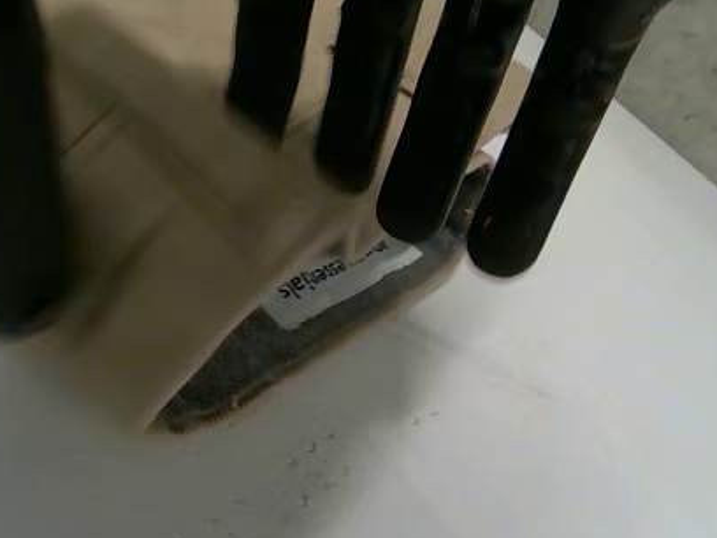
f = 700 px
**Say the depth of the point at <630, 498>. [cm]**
19.2 cm

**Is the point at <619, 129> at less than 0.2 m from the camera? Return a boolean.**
false

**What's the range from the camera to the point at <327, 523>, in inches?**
5.0 in

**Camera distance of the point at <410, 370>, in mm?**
175 mm

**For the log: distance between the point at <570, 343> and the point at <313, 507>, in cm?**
13.3 cm

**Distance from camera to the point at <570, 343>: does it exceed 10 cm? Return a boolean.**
true

